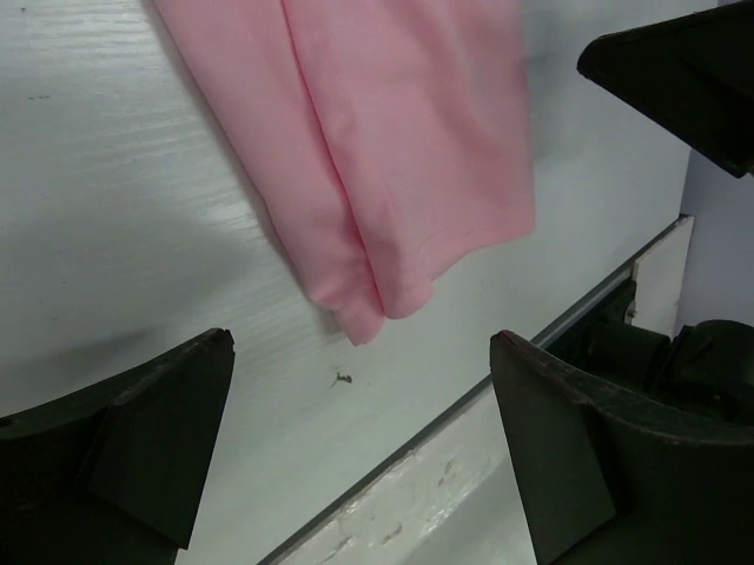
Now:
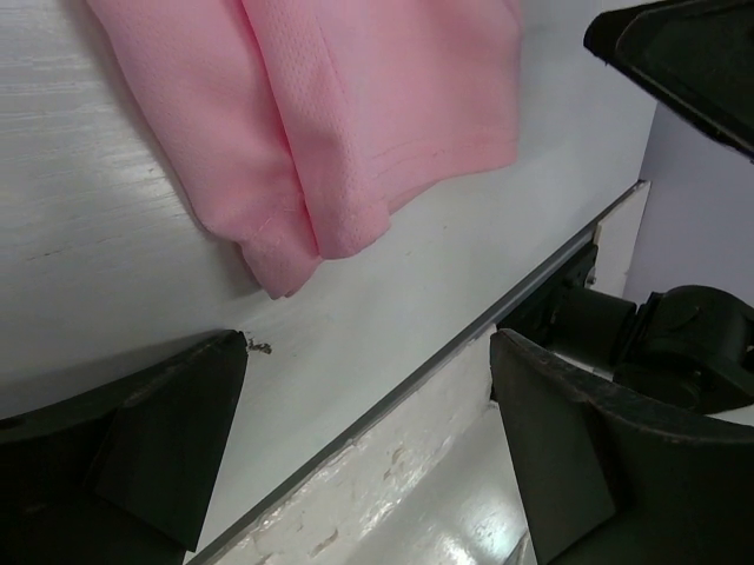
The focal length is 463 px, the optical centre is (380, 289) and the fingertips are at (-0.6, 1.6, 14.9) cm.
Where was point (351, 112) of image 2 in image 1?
[403, 222]
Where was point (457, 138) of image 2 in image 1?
[484, 219]
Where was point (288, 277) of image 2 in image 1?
[364, 332]
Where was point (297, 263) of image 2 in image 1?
[371, 322]
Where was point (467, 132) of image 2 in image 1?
[492, 214]
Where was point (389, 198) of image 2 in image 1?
[432, 272]
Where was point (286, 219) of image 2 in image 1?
[363, 293]
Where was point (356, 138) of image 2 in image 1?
[407, 240]
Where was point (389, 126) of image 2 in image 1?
[430, 220]
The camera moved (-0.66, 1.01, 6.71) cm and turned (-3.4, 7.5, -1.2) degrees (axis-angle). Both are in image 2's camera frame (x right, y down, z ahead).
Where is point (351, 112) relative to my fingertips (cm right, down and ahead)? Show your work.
Match in image 1: (403, 222)
Lens distortion: small
Corrected for the turn = (403, 222) rotated by (3.4, -7.5, 1.2) degrees = (344, 193)
Parallax in y = 193 - 112 = 81 px
Pixels from centre = 193 - 289 = -96 px
Depth = (focal length × move down - pixels from centre × move ahead) / parallax = (463 × 1.01 - (-96) × 6.71) / 81 = (467.63 - (-644.16)) / 81 = 1111.79 / 81 = 13.7 cm
Right of the camera = (x - centre x) × depth / focal length = (351 - 380) × 13.7 / 463 = -0.9 cm
Down from the camera = (y - centre y) × depth / focal length = (112 - 289) × 13.7 / 463 = -5.2 cm
Offset = (right, down, depth) - fingertips = (-0.9, -5.2, 13.7) - (-0.6, 1.6, 14.9) = (-0.3, -6.8, -1.2) cm
Between the fingers? no
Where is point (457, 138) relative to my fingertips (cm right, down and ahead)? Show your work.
Match in image 1: (484, 219)
Lens distortion: small
Corrected for the turn = (484, 219) rotated by (3.4, -7.5, 1.2) degrees = (424, 194)
Parallax in y = 194 - 138 = 56 px
Pixels from centre = 194 - 289 = -95 px
Depth = (focal length × move down - pixels from centre × move ahead) / parallax = (463 × 1.01 - (-95) × 6.71) / 56 = (467.63 - (-637.45)) / 56 = 1105.08 / 56 = 19.7 cm
Right of the camera = (x - centre x) × depth / focal length = (457 - 380) × 19.7 / 463 = 3.3 cm
Down from the camera = (y - centre y) × depth / focal length = (138 - 289) × 19.7 / 463 = -6.4 cm
Offset = (right, down, depth) - fingertips = (3.3, -6.4, 19.7) - (-0.6, 1.6, 14.9) = (3.9, -8.0, 4.8) cm
Between the fingers? no
